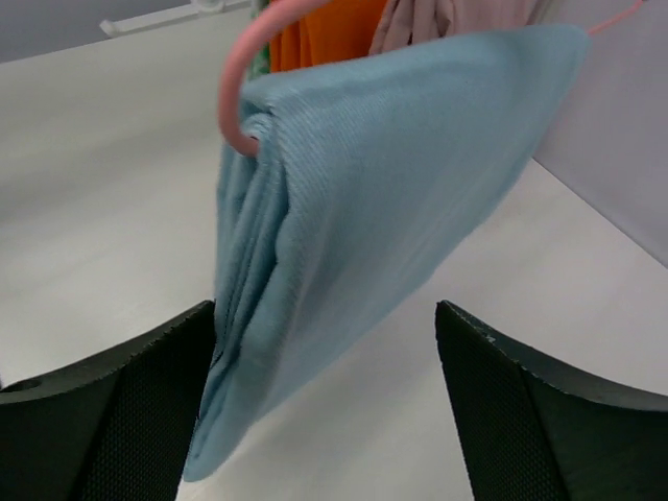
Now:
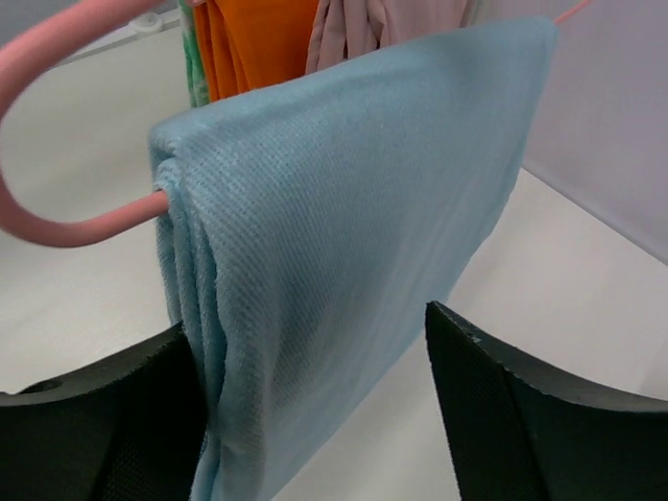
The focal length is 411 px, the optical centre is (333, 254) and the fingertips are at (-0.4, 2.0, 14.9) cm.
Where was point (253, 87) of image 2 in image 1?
[325, 62]
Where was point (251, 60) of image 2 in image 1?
[319, 41]
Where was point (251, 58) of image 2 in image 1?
[319, 40]
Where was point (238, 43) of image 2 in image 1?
[309, 25]
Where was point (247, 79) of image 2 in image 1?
[312, 59]
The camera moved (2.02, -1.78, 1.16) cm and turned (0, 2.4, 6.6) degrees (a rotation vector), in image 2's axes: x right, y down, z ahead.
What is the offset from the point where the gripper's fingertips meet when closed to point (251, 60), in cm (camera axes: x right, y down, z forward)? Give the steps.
In image 1: (319, 41)
Lens distortion: small
Corrected for the turn = (319, 41) rotated by (0, -2.4, -6.6) degrees = (277, 44)
Parallax in x = 277 − 251 = 26 px
Pixels from centre = 277 − 333 = -56 px
Depth = (focal length × move right − pixels from centre × move ahead) ÷ parallax = (411 × 2.02 − (-56) × 1.16) ÷ 26 = (830.22 − (-64.96)) ÷ 26 = 895.18 ÷ 26 = 34.4 cm
Right of the camera ≈ -7.0 cm
Down from the camera ≈ -16.4 cm
Offset = (right, down, depth) − fingertips = (-7.0, -16.4, 34.4) − (-0.4, 2.0, 14.9) = (-6.6, -18.4, 19.5) cm
Between the fingers? no
